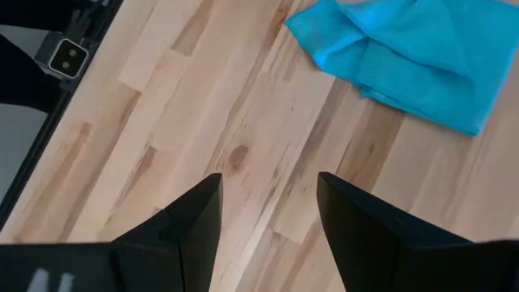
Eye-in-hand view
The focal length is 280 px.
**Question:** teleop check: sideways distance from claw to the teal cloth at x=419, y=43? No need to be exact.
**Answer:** 18 cm to the right

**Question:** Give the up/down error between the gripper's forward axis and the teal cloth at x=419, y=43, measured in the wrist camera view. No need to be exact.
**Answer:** 4 cm up

